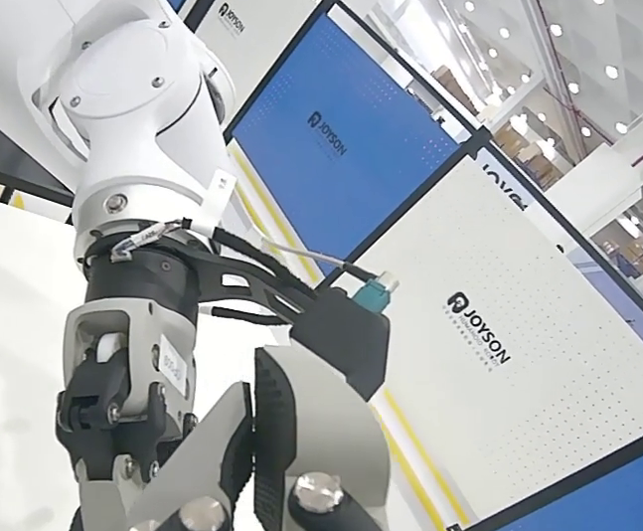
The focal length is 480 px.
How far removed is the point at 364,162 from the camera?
192.2 centimetres

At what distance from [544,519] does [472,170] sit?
1163 millimetres

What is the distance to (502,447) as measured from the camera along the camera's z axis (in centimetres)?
159.2

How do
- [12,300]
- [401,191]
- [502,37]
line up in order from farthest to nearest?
[502,37] → [401,191] → [12,300]

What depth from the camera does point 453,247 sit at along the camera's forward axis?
170.6cm

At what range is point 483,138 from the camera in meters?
1.71

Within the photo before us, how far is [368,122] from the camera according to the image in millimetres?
1938

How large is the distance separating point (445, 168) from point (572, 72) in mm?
4104

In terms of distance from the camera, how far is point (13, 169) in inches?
29.94

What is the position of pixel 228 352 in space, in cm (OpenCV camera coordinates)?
(-11.6, 10.5, 57.4)

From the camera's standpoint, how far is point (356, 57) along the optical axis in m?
2.00

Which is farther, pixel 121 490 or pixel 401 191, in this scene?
pixel 401 191

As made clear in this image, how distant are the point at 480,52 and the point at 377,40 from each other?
366.6 centimetres

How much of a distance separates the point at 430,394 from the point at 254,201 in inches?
41.84

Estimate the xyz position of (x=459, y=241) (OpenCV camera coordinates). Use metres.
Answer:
(0.450, -0.075, 1.699)

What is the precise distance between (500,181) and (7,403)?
1.62 metres

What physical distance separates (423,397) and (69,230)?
1461mm

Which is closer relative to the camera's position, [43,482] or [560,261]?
[43,482]

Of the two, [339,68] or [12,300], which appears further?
[339,68]

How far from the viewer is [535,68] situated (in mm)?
5102

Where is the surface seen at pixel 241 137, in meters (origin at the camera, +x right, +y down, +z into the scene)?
(-0.361, -0.544, 2.176)

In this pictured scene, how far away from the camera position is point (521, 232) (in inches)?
64.09

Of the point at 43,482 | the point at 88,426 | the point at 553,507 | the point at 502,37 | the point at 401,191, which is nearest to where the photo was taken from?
the point at 88,426
